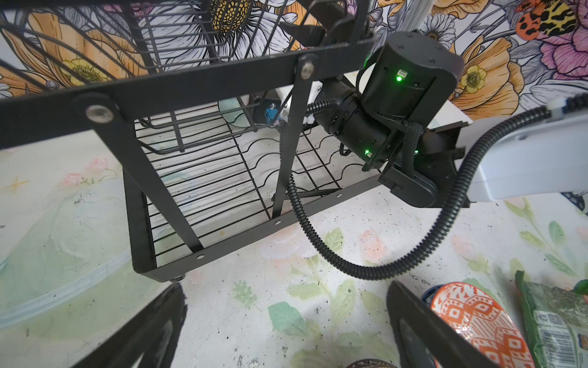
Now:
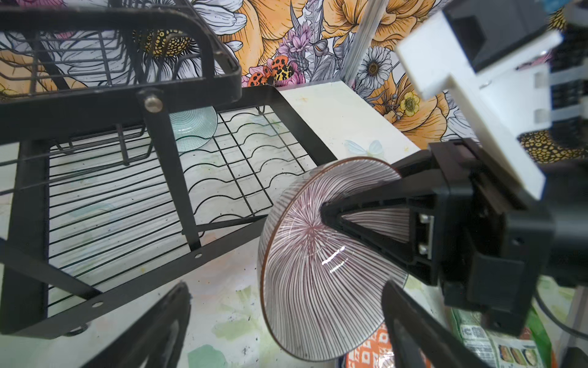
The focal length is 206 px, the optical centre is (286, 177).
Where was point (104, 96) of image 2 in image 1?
[276, 62]
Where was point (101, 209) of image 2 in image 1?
[180, 177]
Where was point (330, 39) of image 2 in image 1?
[386, 7]
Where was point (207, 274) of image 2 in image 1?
[277, 241]
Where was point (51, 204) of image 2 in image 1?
hidden
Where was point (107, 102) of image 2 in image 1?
[276, 67]
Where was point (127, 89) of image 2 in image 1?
[293, 55]
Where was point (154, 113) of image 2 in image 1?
[304, 79]
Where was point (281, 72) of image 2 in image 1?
hidden
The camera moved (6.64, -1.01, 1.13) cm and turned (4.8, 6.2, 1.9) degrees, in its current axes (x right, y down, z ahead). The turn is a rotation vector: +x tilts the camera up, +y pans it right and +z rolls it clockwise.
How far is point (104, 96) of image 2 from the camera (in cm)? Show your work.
Match in image 1: (276, 62)
Lens distortion: small, but non-square pixels can throw off triangulation
Estimated depth ≈ 9.6 cm
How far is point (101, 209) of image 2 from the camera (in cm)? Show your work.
Match in image 1: (180, 177)
Lens distortion: small
Corrected for the turn = (180, 177) rotated by (-4.8, -6.2, -1.9) degrees = (150, 199)
Disparity in x = 150 - 101 = 49 px
Pixels from centre = 150 - 286 = -136 px
Depth = (focal length × move right - pixels from centre × move ahead) / disparity = (206 × 6.64 - (-136) × 1.13) / 49 = (1367.84 - (-153.68)) / 49 = 1521.52 / 49 = 31.1 cm
